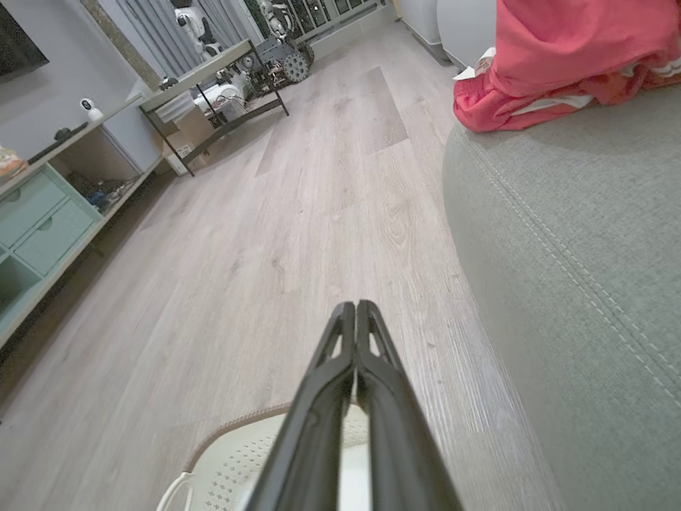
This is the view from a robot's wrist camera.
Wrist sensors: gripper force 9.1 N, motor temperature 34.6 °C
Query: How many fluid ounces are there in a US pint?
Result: 16 fluid ounces
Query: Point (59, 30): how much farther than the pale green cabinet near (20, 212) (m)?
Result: Just about 0.98 m.
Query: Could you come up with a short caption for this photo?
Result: Gripper's view of a living room
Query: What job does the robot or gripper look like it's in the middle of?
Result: It may be tidying up laundry, with a basket below the gripper and red clothing on the sofa.
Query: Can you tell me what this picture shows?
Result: A closed dark gripper points over a pale basket on a light wood floor, with a grey sofa holding red fabric on the right and low furniture and robotic equipment further back.
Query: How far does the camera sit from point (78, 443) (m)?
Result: About 0.90 m from the camera.
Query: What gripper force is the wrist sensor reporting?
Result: The gripper force reads 9.1 N.
